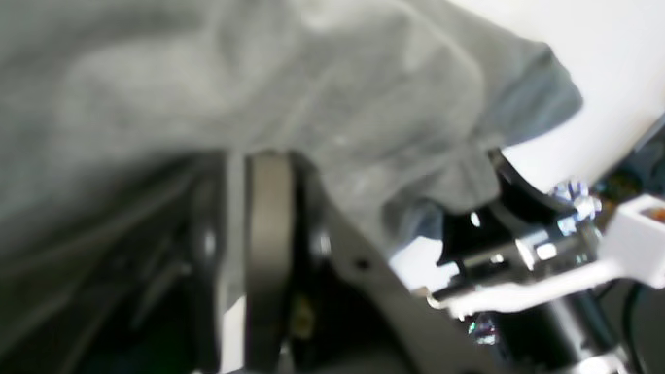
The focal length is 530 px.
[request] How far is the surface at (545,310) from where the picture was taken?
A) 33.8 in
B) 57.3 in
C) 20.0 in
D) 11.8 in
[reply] D)
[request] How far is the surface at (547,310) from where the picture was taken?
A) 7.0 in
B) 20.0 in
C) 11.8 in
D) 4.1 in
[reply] C)
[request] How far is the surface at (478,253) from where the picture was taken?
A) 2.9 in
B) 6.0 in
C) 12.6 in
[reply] C)
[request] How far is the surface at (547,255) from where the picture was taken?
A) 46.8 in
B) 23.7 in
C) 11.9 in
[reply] C)
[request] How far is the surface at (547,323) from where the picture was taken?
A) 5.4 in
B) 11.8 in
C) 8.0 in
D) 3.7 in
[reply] B)
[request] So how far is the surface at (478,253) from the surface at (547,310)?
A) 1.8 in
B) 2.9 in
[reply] A)
